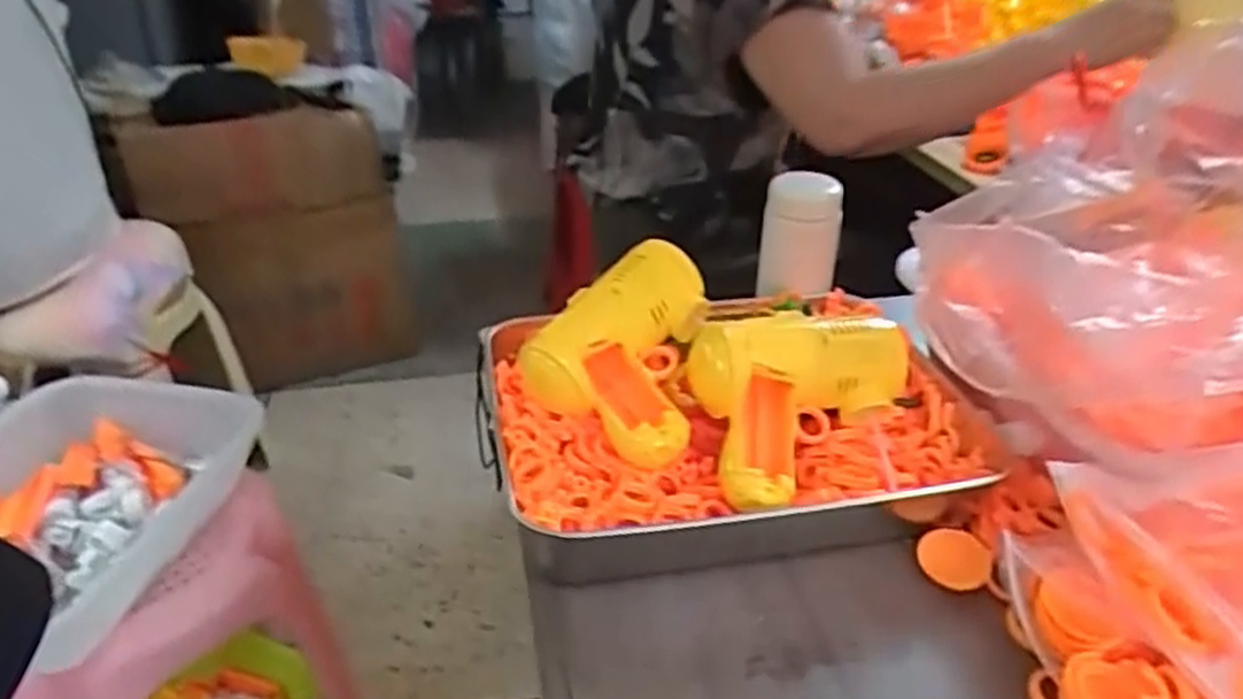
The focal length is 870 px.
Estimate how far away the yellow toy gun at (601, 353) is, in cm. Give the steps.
Edge pixels: (650, 239), (648, 468)
Physical size ≈ 14.7 cm
Size in pixels = √((650 − 648)² + (468 − 239)²) = 229 px
Distance = focal length × physical size / size in pixels = 870 × 14.7 / 229 = 55.8 cm
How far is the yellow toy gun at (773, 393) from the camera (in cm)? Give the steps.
Edge pixels: (685, 375), (908, 375)
Physical size ≈ 13.4 cm
Size in pixels = 908 − 685 = 223 px
Distance = focal length × physical size / size in pixels = 870 × 13.4 / 223 = 52.3 cm
